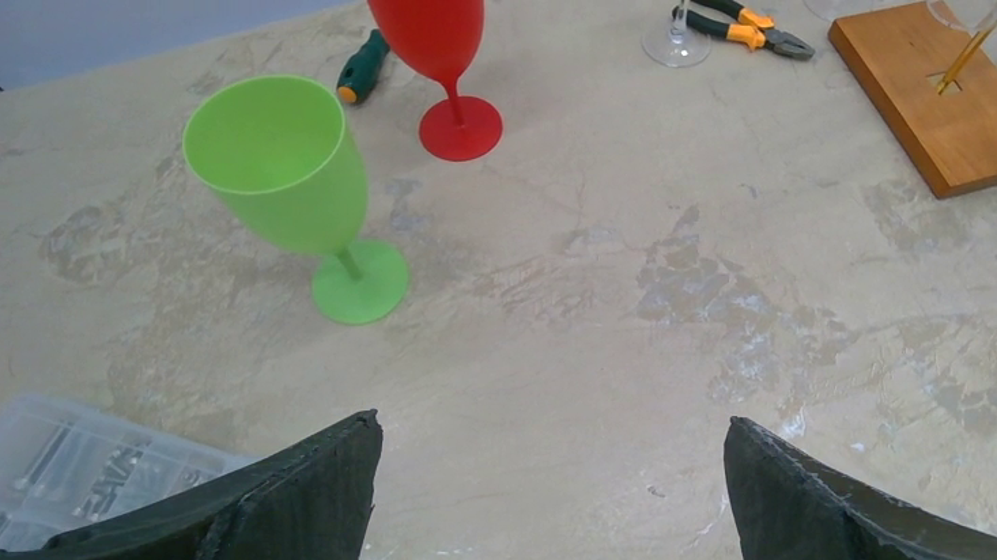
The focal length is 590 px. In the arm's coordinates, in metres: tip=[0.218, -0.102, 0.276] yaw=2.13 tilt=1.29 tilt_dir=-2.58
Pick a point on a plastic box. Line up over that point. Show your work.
Plastic box: pixel (89, 465)
Where the gripper would land: (564, 538)
Gap right in the picture ≈ -0.295 m
Gap up in the picture ≈ 0.036 m
Picture right, in the arm's axes = (cos(yaw), sin(yaw)) = (cos(2.13), sin(2.13)) = (-0.531, 0.848)
Picture up, in the arm's axes = (-sin(yaw), cos(yaw)) = (-0.848, -0.531)
Move = gap right × picture right + gap up × picture up = -0.295 × (-0.531, 0.848) + 0.036 × (-0.848, -0.531) = (0.126, -0.269) m
New position = tip + move = (0.218, -0.102) + (0.126, -0.269) = (0.344, -0.371) m
Distance to move = √(0.126² + (-0.269)²) = 0.297 m
Lined up already (within 0.02 m)? 0.297 ≥ 0.02, so no
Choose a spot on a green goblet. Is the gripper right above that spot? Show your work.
Green goblet: pixel (268, 143)
Where the gripper would land: (564, 538)
Gap right in the picture ≈ -0.181 m
Gap up in the picture ≈ 0.211 m
Picture right, in the arm's axes = (cos(yaw), sin(yaw)) = (cos(2.13), sin(2.13)) = (-0.531, 0.848)
Picture up, in the arm's axes = (-sin(yaw), cos(yaw)) = (-0.848, -0.531)
Move = gap right × picture right + gap up × picture up = -0.181 × (-0.531, 0.848) + 0.211 × (-0.848, -0.531) = (-0.083, -0.266) m
New position = tip + move = (0.218, -0.102) + (-0.083, -0.266) = (0.135, -0.368) m
Distance to move = √((-0.083)² + (-0.266)²) = 0.279 m
Lined up (within 0.02 m)? 0.279 ≥ 0.02, so no
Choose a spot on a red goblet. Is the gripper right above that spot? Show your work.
Red goblet: pixel (433, 27)
Where the gripper would land: (564, 538)
Gap right in the picture ≈ -0.091 m
Gap up in the picture ≈ 0.308 m
Picture right, in the arm's axes = (cos(yaw), sin(yaw)) = (cos(2.13), sin(2.13)) = (-0.531, 0.848)
Picture up, in the arm's axes = (-sin(yaw), cos(yaw)) = (-0.848, -0.531)
Move = gap right × picture right + gap up × picture up = -0.091 × (-0.531, 0.848) + 0.308 × (-0.848, -0.531) = (-0.213, -0.241) m
New position = tip + move = (0.218, -0.102) + (-0.213, -0.241) = (0.005, -0.343) m
Distance to move = √((-0.213)² + (-0.241)²) = 0.322 m
Lined up (within 0.02 m)? 0.322 ≥ 0.02, so no
